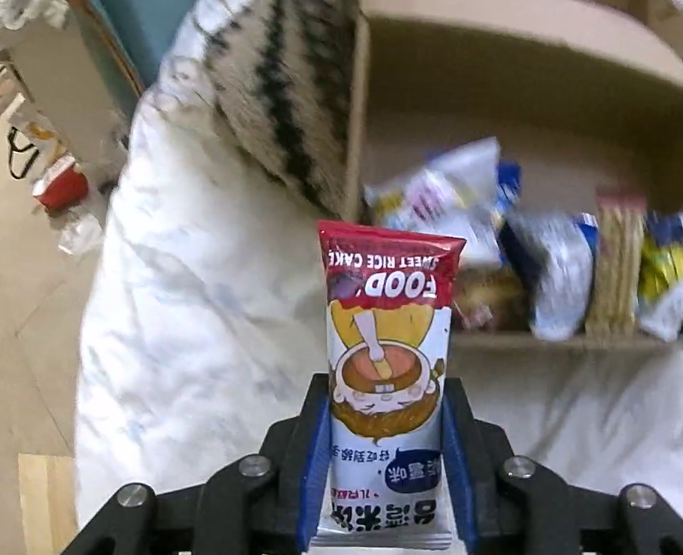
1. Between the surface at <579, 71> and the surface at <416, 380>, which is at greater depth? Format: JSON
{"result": "surface at <579, 71>"}
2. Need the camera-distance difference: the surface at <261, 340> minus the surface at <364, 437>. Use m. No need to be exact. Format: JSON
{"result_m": 0.17}
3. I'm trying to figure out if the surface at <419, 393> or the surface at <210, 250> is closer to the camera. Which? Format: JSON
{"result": "surface at <419, 393>"}
